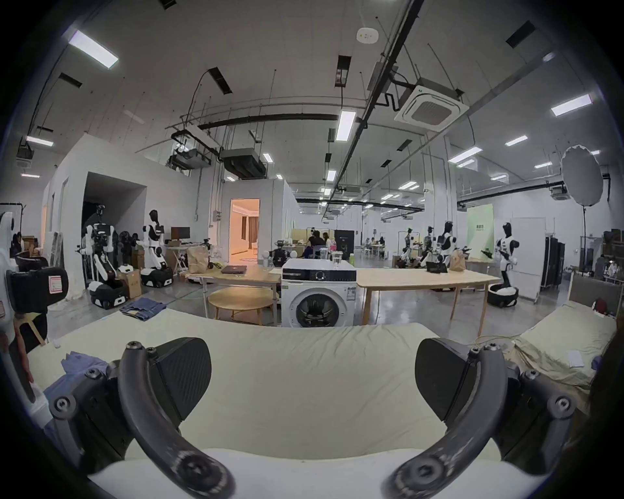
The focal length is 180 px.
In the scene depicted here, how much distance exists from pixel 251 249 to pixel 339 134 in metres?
5.169

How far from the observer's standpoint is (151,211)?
2.757 meters

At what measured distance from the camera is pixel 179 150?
4070 millimetres

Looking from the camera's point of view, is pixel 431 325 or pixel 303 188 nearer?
pixel 431 325

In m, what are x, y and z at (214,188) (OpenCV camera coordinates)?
(-3.367, -2.115, 5.613)

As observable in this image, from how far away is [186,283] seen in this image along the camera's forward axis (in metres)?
3.380

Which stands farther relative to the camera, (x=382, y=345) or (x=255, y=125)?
(x=255, y=125)

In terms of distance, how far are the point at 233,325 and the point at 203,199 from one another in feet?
19.348

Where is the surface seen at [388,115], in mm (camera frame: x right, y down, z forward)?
(2505, -4389, 4666)

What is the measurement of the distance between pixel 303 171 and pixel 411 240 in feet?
20.123

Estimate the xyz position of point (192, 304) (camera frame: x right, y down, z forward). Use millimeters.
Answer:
(-1835, 850, 2381)

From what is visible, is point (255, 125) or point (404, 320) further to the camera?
point (255, 125)

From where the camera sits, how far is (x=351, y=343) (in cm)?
81.8

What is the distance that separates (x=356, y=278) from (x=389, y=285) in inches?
10.72

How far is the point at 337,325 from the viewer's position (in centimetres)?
142.6

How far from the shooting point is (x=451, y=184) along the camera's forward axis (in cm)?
515.6

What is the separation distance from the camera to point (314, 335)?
0.906 metres

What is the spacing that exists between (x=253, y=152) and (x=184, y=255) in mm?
3381

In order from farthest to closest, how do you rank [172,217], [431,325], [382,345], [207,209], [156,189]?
[207,209] → [172,217] → [156,189] → [431,325] → [382,345]

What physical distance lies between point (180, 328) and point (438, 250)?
4.711 metres

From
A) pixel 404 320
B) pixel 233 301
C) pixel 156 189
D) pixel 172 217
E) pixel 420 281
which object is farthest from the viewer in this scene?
pixel 172 217

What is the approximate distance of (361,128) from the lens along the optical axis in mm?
3483

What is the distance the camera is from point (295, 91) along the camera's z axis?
393.2 centimetres
